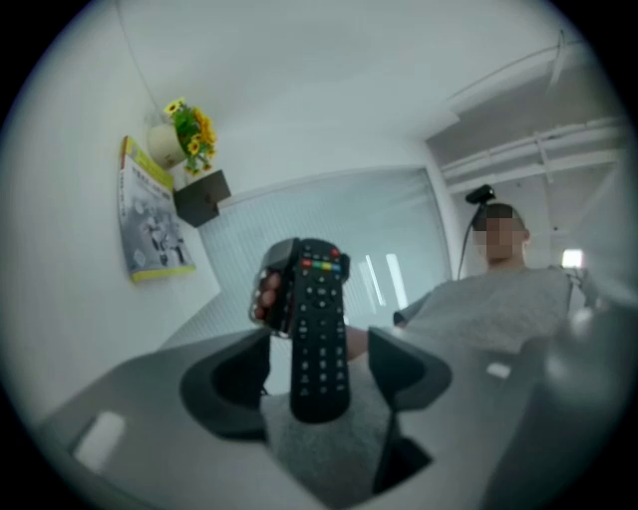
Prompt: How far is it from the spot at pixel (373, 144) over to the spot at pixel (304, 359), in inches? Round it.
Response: 44 in.

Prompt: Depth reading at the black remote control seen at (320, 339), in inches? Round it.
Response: 4 in.

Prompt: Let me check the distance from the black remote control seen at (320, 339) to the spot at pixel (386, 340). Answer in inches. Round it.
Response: 2 in.

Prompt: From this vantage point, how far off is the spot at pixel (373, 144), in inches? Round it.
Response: 31 in.

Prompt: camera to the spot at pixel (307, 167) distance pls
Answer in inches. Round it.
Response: 25 in.

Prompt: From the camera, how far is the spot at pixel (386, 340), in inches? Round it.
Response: 3 in.

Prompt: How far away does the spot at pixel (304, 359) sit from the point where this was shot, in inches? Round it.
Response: 4 in.

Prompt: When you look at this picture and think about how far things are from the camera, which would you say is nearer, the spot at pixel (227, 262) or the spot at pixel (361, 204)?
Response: The spot at pixel (227, 262).

